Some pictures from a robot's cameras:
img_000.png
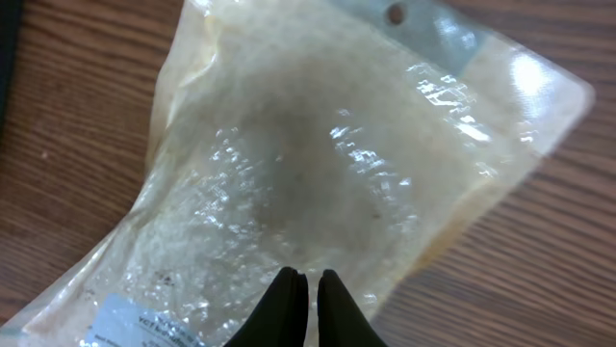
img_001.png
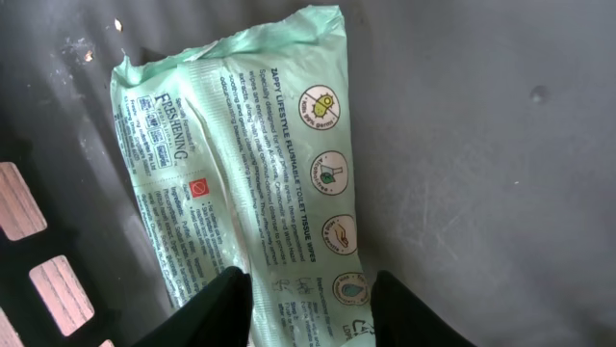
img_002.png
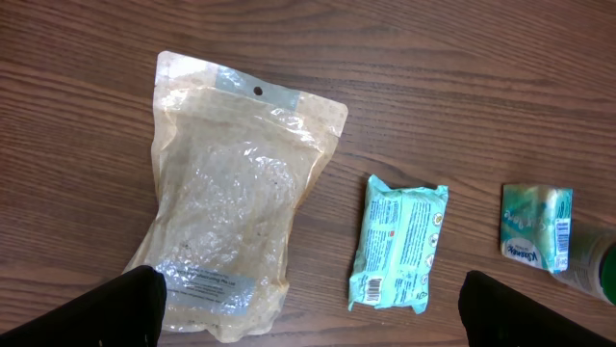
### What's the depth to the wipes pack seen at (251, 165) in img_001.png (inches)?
3.8 inches.

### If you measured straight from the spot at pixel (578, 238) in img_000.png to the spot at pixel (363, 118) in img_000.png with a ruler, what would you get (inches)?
4.3 inches.

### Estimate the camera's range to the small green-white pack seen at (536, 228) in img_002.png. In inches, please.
11.2 inches.

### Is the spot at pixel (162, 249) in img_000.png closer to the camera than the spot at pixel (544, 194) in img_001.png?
No.

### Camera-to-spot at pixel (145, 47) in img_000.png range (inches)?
6.0 inches.

